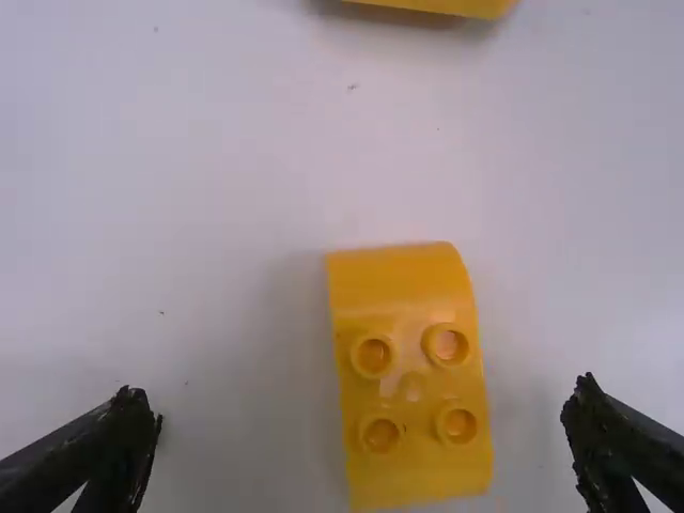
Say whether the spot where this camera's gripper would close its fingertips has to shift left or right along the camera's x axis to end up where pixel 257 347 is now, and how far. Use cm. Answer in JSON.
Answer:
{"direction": "left", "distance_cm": 2.5}

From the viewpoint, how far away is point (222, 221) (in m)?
0.109

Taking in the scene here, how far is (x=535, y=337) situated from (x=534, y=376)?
0.42 inches

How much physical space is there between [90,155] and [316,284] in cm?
6.8

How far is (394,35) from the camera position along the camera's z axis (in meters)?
0.116

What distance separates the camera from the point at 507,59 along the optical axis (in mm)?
118

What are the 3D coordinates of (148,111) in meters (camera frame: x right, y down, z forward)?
(-0.054, -0.039, 0.109)

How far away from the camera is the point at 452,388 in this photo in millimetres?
85

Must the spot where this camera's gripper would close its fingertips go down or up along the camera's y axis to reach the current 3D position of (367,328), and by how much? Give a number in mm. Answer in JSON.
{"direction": "up", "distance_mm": 21}

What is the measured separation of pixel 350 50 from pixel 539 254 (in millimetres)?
77

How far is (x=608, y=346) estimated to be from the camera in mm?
115

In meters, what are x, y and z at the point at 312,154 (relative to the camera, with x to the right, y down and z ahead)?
(-0.010, -0.028, 0.112)

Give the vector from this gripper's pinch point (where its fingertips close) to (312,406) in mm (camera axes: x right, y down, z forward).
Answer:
(-10, 3, 13)

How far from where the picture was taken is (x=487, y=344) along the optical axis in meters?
0.112

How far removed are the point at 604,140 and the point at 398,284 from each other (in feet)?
0.260

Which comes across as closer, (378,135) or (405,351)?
(405,351)

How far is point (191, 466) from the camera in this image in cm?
10.5

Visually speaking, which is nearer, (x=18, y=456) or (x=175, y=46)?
(x=18, y=456)

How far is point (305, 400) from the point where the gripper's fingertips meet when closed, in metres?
0.018

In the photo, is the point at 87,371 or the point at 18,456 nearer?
the point at 18,456

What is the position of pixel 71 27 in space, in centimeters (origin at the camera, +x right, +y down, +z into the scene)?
(-7.4, -6.2, 10.9)

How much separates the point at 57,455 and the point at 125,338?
42mm

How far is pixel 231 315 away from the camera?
108 mm

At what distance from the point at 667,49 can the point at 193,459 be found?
6.87 inches

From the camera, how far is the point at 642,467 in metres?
0.070
